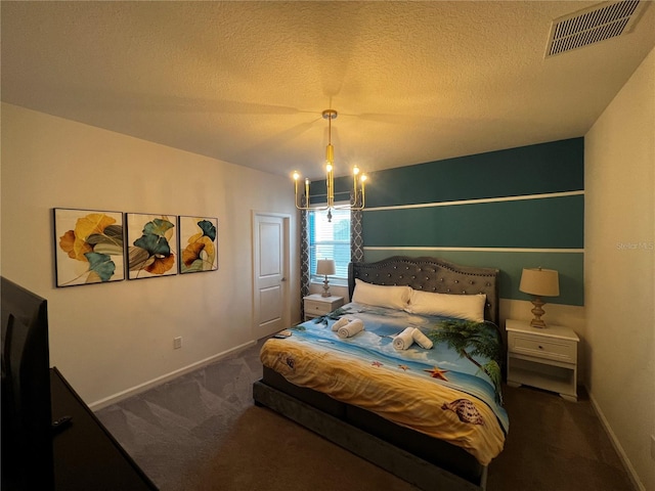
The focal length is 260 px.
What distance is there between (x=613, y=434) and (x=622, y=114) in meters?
2.35

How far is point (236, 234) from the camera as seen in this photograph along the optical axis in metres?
3.67

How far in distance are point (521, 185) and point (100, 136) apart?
438 cm

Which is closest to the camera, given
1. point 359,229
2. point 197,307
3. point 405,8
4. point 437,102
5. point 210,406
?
point 405,8

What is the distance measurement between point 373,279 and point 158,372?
2.83 m

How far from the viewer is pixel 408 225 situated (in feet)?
12.3

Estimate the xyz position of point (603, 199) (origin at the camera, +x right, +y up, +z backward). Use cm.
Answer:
(234, 39, -225)

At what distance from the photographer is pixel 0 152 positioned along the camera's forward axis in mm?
1968

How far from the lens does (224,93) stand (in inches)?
75.1

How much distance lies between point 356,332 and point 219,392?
154 centimetres

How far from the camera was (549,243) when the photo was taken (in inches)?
114

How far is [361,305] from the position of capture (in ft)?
11.6

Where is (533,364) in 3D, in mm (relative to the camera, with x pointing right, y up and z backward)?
(2315, -1339, -2969)

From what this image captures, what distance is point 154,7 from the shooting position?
3.98 ft

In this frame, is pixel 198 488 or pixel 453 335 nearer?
pixel 198 488

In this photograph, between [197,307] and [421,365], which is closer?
[421,365]

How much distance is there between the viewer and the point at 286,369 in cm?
219

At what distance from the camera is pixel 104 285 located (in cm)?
249

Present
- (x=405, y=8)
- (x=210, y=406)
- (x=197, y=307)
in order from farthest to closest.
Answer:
(x=197, y=307)
(x=210, y=406)
(x=405, y=8)

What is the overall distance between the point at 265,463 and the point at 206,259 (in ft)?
7.40

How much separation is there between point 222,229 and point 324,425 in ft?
8.38

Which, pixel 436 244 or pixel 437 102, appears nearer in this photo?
pixel 437 102

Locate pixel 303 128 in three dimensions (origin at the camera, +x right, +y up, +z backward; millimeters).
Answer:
(-228, 1109, -2502)
